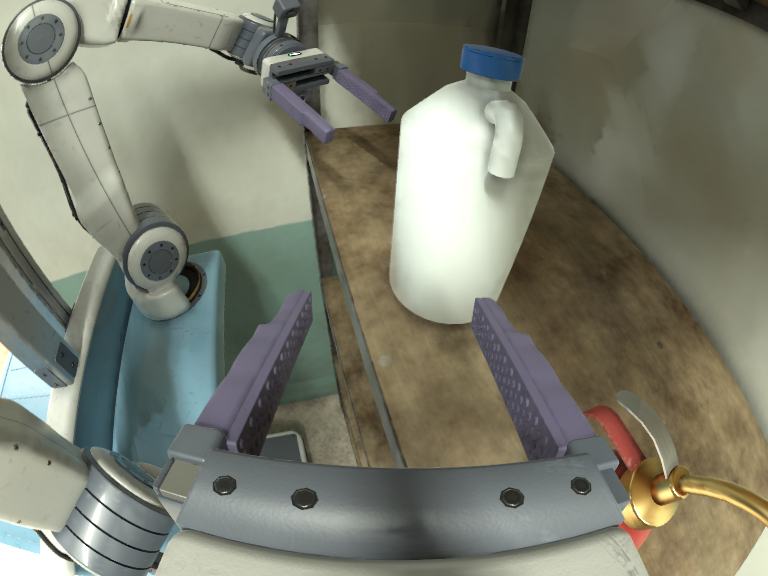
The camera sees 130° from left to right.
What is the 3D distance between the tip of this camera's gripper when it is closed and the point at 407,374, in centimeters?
12.8

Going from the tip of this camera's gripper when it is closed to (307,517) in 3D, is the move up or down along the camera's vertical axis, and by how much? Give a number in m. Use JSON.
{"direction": "down", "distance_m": 0.027}

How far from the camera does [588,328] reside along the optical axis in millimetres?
317

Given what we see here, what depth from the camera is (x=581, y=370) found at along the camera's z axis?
0.28m

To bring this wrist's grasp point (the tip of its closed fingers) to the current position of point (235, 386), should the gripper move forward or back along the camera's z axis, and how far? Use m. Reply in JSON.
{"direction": "back", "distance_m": 0.077}

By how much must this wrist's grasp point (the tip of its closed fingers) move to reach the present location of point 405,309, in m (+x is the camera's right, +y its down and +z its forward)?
(0.016, 0.010, 0.157)

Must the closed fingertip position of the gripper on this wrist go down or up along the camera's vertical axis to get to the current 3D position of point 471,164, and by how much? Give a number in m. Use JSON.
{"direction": "up", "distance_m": 0.085}

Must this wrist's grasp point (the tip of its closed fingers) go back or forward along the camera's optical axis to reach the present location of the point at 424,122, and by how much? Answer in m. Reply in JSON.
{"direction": "forward", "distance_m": 0.033}

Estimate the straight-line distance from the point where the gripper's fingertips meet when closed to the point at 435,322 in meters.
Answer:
0.16

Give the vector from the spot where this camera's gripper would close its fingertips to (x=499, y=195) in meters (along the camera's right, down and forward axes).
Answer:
(0.069, -0.070, 0.034)

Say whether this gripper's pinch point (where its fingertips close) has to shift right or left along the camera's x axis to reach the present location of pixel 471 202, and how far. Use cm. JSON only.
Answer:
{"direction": "right", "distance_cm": 5.2}

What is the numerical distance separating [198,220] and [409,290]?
683mm

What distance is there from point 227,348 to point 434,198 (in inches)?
45.31

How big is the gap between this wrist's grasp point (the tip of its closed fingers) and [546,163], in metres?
0.14

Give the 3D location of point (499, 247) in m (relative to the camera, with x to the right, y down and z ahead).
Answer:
(0.085, -0.030, 0.239)

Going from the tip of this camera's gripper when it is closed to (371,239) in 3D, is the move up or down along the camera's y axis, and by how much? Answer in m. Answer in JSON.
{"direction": "up", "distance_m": 0.067}

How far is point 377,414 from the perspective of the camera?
67.4cm

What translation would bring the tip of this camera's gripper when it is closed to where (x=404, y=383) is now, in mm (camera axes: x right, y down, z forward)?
(12, 69, 105)

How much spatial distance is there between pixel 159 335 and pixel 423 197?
441mm

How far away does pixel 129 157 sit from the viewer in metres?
0.56
